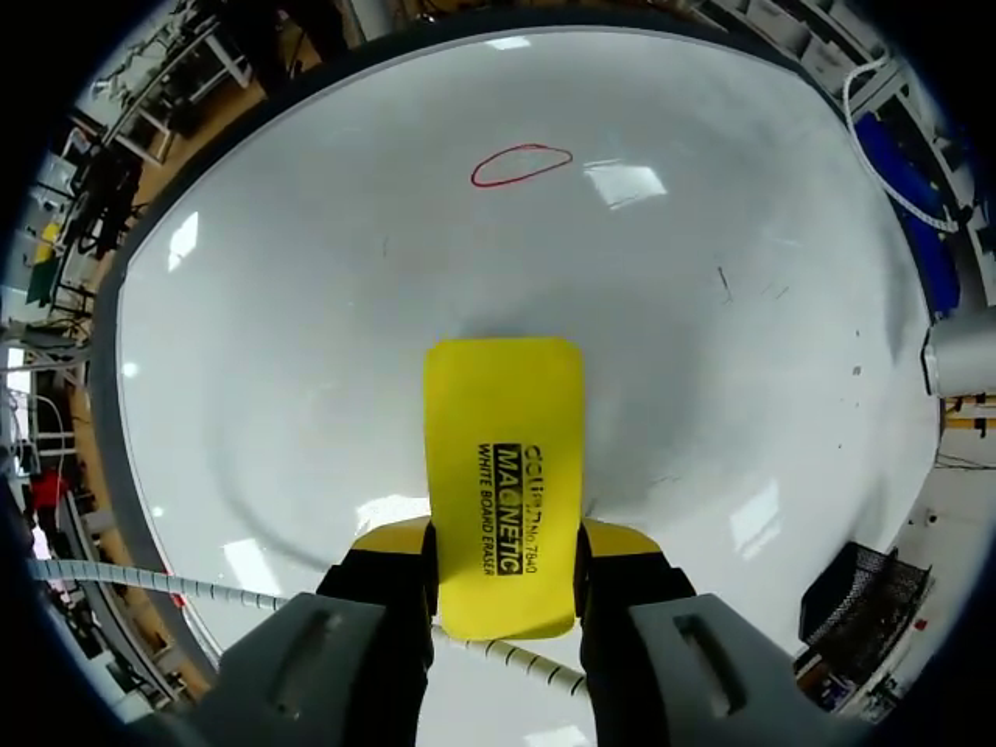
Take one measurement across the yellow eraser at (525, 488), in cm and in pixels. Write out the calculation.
Real size ~ 4.4 cm
Edges: (430, 488), (581, 488)
Size in pixels = 581 - 430 = 151 px
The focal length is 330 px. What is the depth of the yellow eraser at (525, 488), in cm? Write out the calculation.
Depth = focal length * real size / size in pixels = 330 * 4.4 / 151 = 9.6 cm
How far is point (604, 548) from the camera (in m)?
0.077
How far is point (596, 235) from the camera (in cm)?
13.1
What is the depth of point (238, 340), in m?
0.132
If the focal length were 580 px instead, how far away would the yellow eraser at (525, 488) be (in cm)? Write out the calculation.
Depth = focal length * real size / size in pixels = 580 * 4.4 / 151 = 16.9 cm
